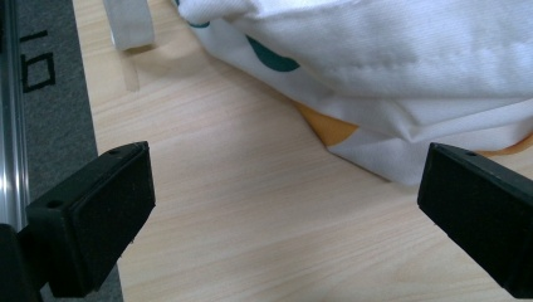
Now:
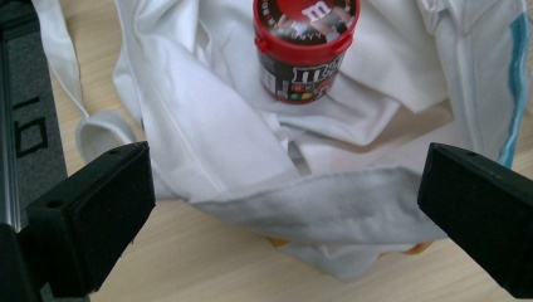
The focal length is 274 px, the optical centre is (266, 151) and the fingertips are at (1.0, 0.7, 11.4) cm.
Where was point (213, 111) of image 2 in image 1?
out of view
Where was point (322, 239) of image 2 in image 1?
[432, 86]
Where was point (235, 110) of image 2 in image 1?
out of view
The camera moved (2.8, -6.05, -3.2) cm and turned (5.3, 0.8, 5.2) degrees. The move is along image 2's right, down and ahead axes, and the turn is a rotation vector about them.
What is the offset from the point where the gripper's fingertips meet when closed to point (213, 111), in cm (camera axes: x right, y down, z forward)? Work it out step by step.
Same point in image 1: out of view, so can't triangulate
Estimated depth ≈ 16.7 cm
Right of the camera = (x − centre x) × depth ÷ focal length = (213 − 266) × 16.7 ÷ 274 = -3.2 cm
Down from the camera = (y − centre y) × depth ÷ focal length = (111 − 151) × 16.7 ÷ 274 = -2.4 cm
From the fingertips = (right, down, depth) − fingertips = (-3.2, -2.4, 16.7) − (1.0, 0.7, 11.4) = (-4.2, -3.1, 5.3) cm
Would the fingertips close on that exact spot? no
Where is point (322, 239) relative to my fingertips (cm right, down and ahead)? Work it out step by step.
Same point in image 1: (432, 86)
Lens distortion: small
Corrected for the turn = (432, 86) rotated by (-5.3, -0.8, -5.2) degrees = (418, 99)
Disparity in y = 99 − 239 = -140 px
Pixels from centre = 99 − 151 = -52 px
Depth = (focal length × move down − pixels from centre × move ahead) ÷ disparity = (274 × (-6.05) − (-52) × (-3.2)) ÷ (-140) = (-1657.7 − 166.4) ÷ (-140) = -1824.1 ÷ (-140) = 13.0 cm
Right of the camera = (x − centre x) × depth ÷ focal length = (322 − 266) × 13.0 ÷ 274 = 2.7 cm
Down from the camera = (y − centre y) × depth ÷ focal length = (239 − 151) × 13.0 ÷ 274 = 4.2 cm
From the fingertips = (right, down, depth) − fingertips = (2.7, 4.2, 13.0) − (1.0, 0.7, 11.4) = (1.7, 3.5, 1.6) cm
Would the fingertips close on that exact spot? no
